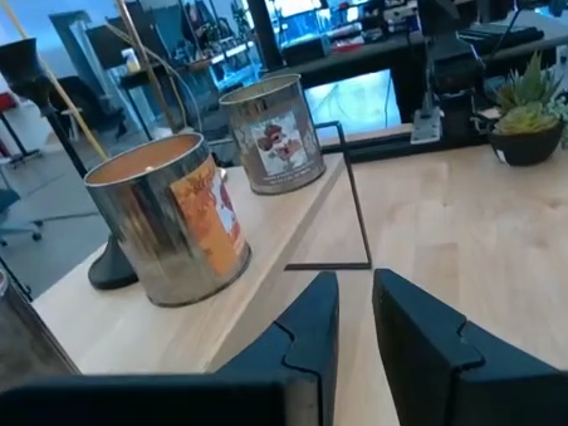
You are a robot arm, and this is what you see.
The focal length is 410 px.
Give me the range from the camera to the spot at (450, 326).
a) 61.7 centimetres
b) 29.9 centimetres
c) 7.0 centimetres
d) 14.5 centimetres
c) 7.0 centimetres
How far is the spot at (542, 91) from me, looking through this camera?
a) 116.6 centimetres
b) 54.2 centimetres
b) 54.2 centimetres
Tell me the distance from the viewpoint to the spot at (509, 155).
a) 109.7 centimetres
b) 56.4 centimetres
b) 56.4 centimetres
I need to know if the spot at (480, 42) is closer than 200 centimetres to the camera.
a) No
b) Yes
b) Yes
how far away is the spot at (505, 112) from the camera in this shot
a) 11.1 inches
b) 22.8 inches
b) 22.8 inches
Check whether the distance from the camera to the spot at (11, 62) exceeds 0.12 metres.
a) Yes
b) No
a) Yes
